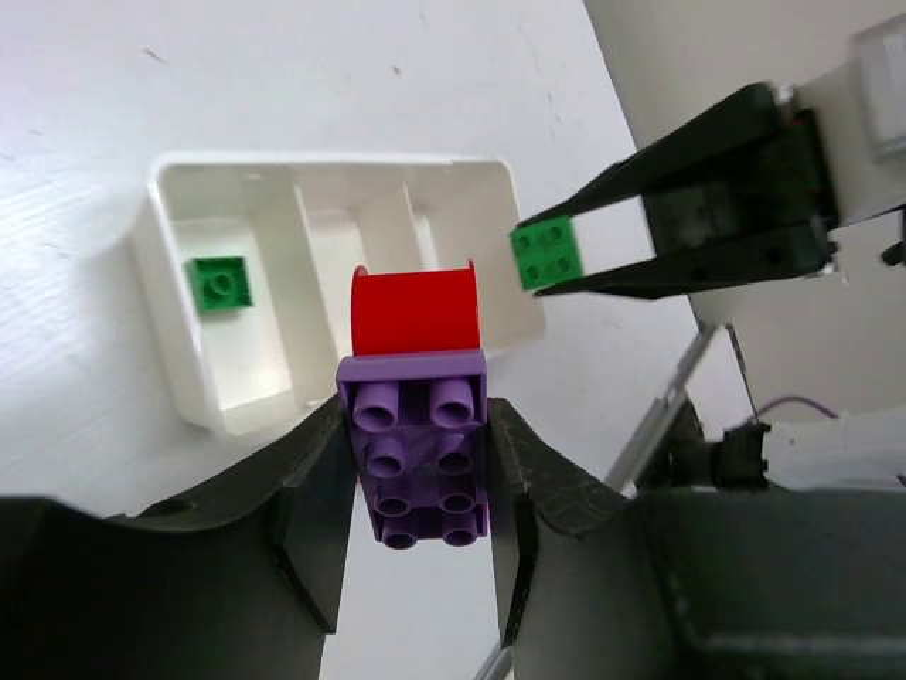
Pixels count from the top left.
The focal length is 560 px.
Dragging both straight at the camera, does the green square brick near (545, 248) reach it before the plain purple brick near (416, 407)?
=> No.
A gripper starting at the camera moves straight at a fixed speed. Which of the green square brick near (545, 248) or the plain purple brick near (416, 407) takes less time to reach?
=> The plain purple brick.
